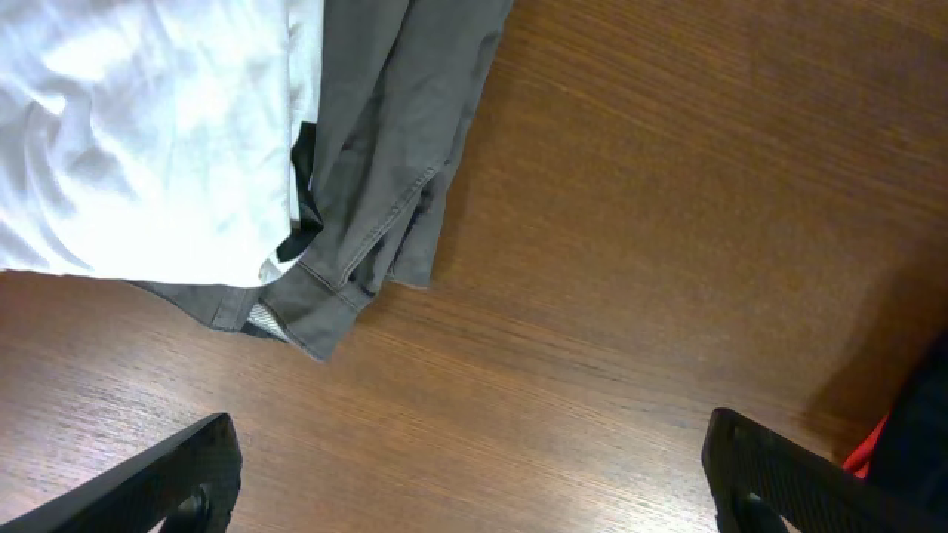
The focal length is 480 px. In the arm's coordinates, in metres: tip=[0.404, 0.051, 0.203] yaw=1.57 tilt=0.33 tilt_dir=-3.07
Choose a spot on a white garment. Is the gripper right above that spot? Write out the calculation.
White garment: at (159, 89)
Spot straight below the gripper: (481, 278)
Offset right in the image ≈ -0.137 m
Offset up in the image ≈ 0.093 m
Image right, in the arm's axes = (cos(yaw), sin(yaw)) = (cos(1.57), sin(1.57)) = (0.001, 1.000)
Image up, in the arm's axes = (-sin(yaw), cos(yaw)) = (-1.000, 0.001)
Move = offset right × image right + offset up × image up = -0.137 × (0.001, 1.000) + 0.093 × (-1.000, 0.001) = (-0.093, -0.137) m
Target = tip + move = (0.404, 0.051) + (-0.093, -0.137) = (0.311, -0.086) m
Distance to move = √((-0.093)² + (-0.137)²) = 0.166 m
Lined up (within 0.02 m)? 0.166 ≥ 0.02, so no
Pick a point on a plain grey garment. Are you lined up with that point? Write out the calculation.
Plain grey garment: at (409, 51)
Spot straight below the gripper: (481, 278)
Offset right in the image ≈ -0.038 m
Offset up in the image ≈ 0.124 m
Image right, in the arm's axes = (cos(yaw), sin(yaw)) = (cos(1.57), sin(1.57)) = (0.001, 1.000)
Image up, in the arm's axes = (-sin(yaw), cos(yaw)) = (-1.000, 0.001)
Move = offset right × image right + offset up × image up = -0.038 × (0.001, 1.000) + 0.124 × (-1.000, 0.001) = (-0.124, -0.038) m
Target = tip + move = (0.404, 0.051) + (-0.124, -0.038) = (0.280, 0.013) m
Distance to move = √((-0.124)² + (-0.038)²) = 0.130 m
Lined up (within 0.02 m)? 0.130 ≥ 0.02, so no
